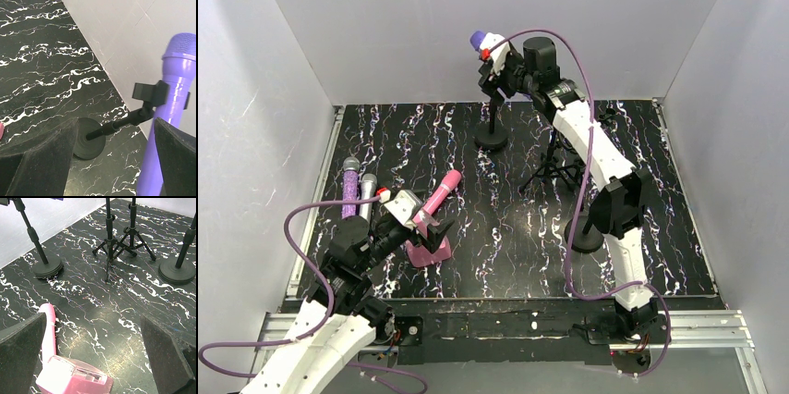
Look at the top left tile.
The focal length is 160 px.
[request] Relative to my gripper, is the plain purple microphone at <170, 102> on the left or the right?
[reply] Right.
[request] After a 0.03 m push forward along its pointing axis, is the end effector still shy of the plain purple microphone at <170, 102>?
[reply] Yes.
